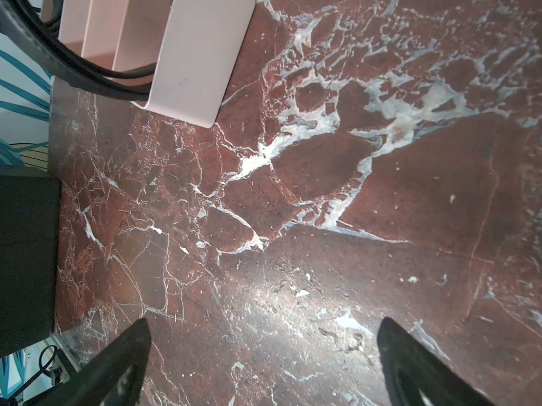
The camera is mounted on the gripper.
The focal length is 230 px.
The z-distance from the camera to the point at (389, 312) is 16 cm.
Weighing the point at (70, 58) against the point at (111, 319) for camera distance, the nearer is the point at (70, 58).
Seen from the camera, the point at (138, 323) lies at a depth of 9 cm.
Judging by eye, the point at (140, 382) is 9 cm from the camera.
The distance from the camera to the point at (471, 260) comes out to 13 cm.
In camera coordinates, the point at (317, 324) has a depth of 18 cm.
